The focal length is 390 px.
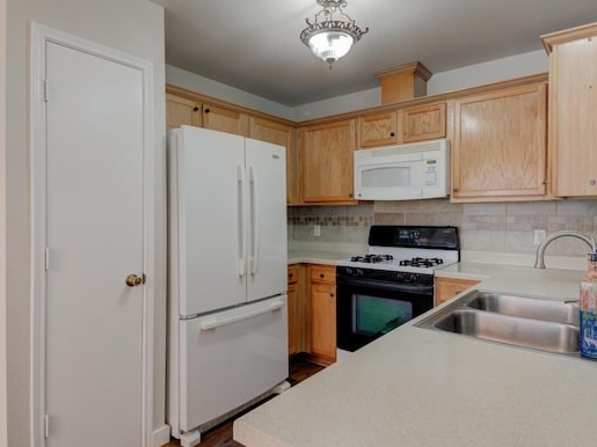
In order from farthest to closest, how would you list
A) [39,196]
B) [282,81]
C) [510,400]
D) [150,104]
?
[282,81], [150,104], [39,196], [510,400]

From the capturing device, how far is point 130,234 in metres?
1.98

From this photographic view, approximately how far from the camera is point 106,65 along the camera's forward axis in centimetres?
188

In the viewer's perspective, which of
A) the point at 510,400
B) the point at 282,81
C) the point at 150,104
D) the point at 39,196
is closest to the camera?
the point at 510,400

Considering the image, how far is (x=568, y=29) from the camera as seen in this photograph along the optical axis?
2.23 meters

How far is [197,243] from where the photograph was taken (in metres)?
2.14

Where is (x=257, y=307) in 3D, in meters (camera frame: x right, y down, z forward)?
(-0.26, 0.54, 2.50)

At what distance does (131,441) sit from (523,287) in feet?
6.93

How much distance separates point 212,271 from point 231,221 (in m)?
0.31

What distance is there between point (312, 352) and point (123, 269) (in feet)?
6.11

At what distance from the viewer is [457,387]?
2.78 feet

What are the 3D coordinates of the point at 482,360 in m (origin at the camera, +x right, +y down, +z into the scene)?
(0.47, 0.35, 1.00)

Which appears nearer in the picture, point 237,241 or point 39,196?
point 39,196

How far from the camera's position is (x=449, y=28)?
8.00ft

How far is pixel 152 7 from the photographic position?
2093 mm

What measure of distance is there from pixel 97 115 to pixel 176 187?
52 cm

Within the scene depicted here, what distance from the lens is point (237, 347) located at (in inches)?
93.8

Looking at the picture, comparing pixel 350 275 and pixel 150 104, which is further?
pixel 350 275

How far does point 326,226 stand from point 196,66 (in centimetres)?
190

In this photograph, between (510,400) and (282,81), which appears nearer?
(510,400)

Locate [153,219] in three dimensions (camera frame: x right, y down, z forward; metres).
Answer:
(-0.78, -0.02, 2.07)

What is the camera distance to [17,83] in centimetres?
159

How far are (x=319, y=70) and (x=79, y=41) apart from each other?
72.4 inches
